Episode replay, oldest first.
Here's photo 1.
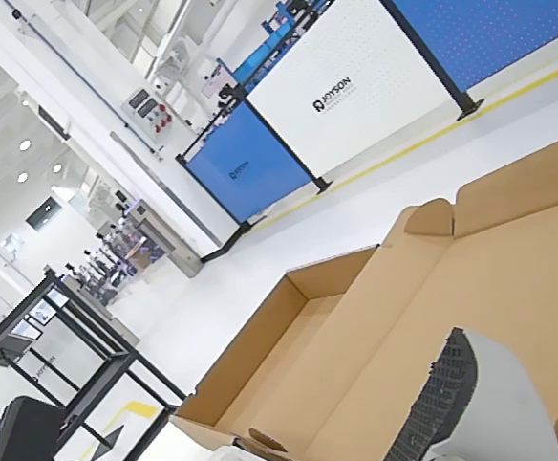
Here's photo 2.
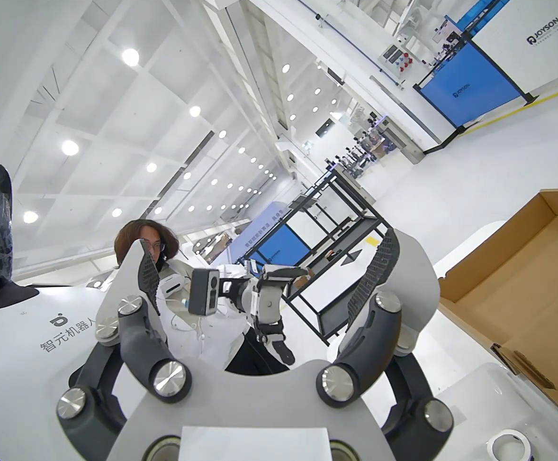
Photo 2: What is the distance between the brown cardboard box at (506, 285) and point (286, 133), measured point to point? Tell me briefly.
Best guess: 5.86 metres.
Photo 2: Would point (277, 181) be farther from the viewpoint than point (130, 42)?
yep
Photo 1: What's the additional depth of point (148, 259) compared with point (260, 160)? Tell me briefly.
0.95 metres.
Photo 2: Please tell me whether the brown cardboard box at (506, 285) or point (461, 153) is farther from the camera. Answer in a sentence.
That's point (461, 153).
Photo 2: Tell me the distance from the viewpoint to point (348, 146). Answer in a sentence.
I'd say 5.23 metres.
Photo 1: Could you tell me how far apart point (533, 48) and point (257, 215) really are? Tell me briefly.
Somewhere around 2.82 metres.
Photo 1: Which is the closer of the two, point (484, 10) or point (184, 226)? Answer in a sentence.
The nearer one is point (484, 10).
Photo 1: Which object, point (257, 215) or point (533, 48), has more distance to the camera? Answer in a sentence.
It's point (257, 215).
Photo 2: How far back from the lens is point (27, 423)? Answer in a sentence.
I'd estimate 0.20 metres.
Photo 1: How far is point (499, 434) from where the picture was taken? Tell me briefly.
0.08 metres, roughly.
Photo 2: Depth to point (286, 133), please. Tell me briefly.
Roughly 5.76 metres.
